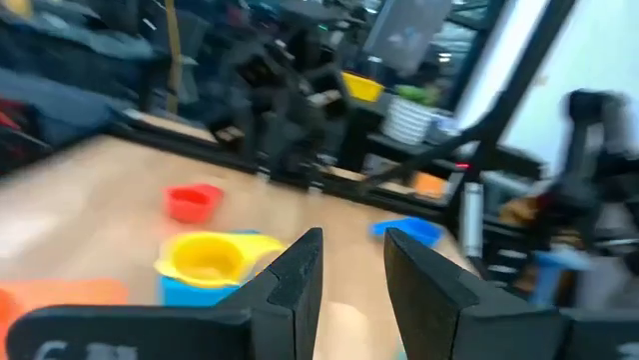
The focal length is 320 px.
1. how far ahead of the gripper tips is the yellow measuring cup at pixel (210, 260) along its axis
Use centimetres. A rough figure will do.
Roughly 20 cm ahead of the tips.
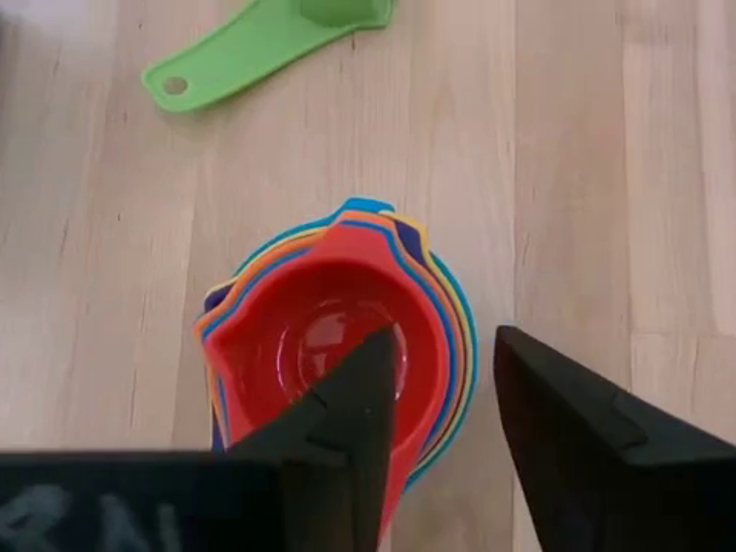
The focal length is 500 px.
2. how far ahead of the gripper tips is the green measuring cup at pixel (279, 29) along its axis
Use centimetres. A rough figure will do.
Roughly 16 cm ahead of the tips.
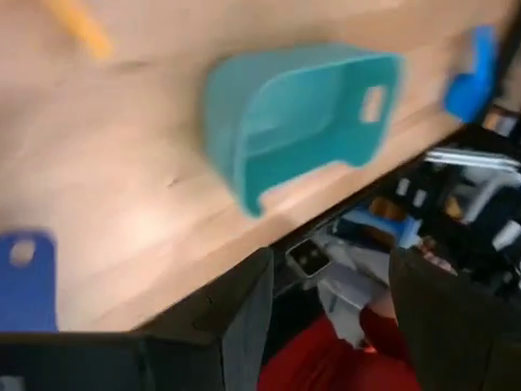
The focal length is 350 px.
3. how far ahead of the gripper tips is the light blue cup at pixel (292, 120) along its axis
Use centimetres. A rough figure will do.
Roughly 22 cm ahead of the tips.
